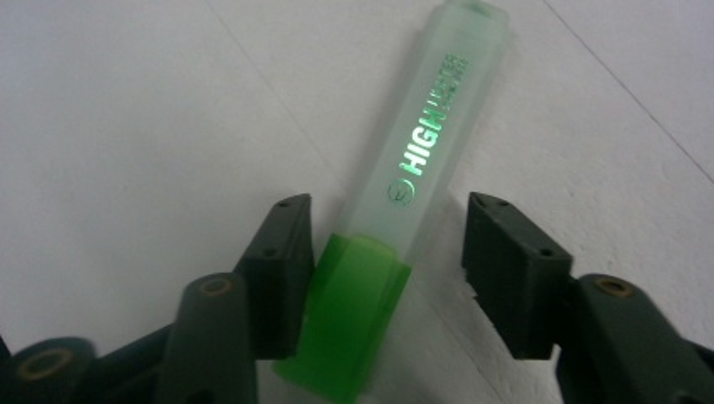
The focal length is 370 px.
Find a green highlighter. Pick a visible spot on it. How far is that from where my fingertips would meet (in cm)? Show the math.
Where the fingertips would meet: pixel (385, 223), depth ≈ 11.2 cm
Green highlighter: pixel (361, 276), depth ≈ 9.6 cm
Ahead = object depth - fingertip depth = 9.6 - 11.2 = -1.6 cm
Right of the fingertips ≈ -0.8 cm
Down from the fingertips ≈ 1.3 cm
Distance = sqrt(ahead^2 + right^2 + down^2) = sqrt((-1.6)^2 + (-0.8)^2 + 1.3^2) = 2.2 cm
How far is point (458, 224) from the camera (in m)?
0.112
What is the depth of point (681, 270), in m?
0.108
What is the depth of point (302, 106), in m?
0.119
